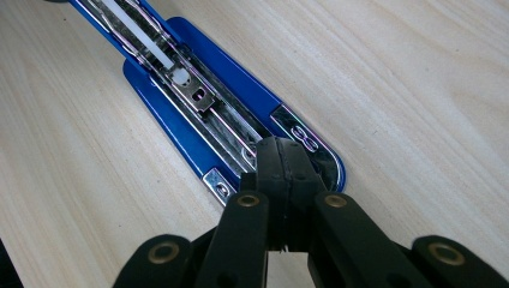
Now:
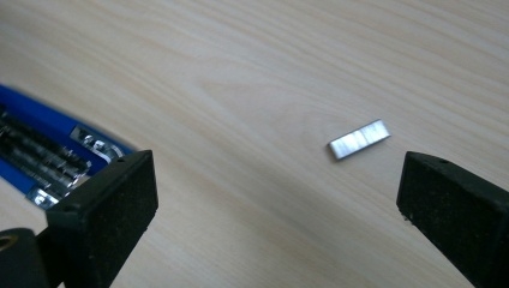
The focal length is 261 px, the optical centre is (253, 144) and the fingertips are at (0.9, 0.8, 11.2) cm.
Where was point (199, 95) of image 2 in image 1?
[447, 107]
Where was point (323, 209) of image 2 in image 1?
out of view
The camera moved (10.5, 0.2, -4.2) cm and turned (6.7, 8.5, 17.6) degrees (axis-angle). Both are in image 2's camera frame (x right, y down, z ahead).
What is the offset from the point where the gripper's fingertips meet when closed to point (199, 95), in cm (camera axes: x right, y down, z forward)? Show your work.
Match in image 1: (447, 107)
Lens distortion: small
Corrected for the turn = (447, 107) rotated by (-6.7, -8.5, -17.6) degrees = (377, 94)
Shift in x = 377 - 199 = 178 px
Pixels from centre = 377 - 253 = 124 px
Depth = (focal length * move right - pixels from centre * move ahead) / shift = (261 * 10.5 - 124 * (-4.2)) / 178 = (2740.5 - (-520.8)) / 178 = 3261.3 / 178 = 18.3 cm
Right of the camera = (x - centre x) * depth / focal length = (199 - 253) * 18.3 / 261 = -3.8 cm
Down from the camera = (y - centre y) * depth / focal length = (95 - 144) * 18.3 / 261 = -3.4 cm
Offset = (right, down, depth) - fingertips = (-3.8, -3.4, 18.3) - (0.9, 0.8, 11.2) = (-4.7, -4.2, 7.1) cm
Would the fingertips close on that exact spot? no
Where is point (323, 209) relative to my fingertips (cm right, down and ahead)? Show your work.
Match in image 1: out of view, so can't triangulate
Depth ≈ 15.9 cm
Right of the camera = (x - centre x) * depth / focal length = (323 - 253) * 15.9 / 261 = 4.3 cm
Down from the camera = (y - centre y) * depth / focal length = (209 - 144) * 15.9 / 261 = 4.0 cm
Offset = (right, down, depth) - fingertips = (4.3, 4.0, 15.9) - (0.9, 0.8, 11.2) = (3.4, 3.2, 4.7) cm
Would the fingertips close on that exact spot? no
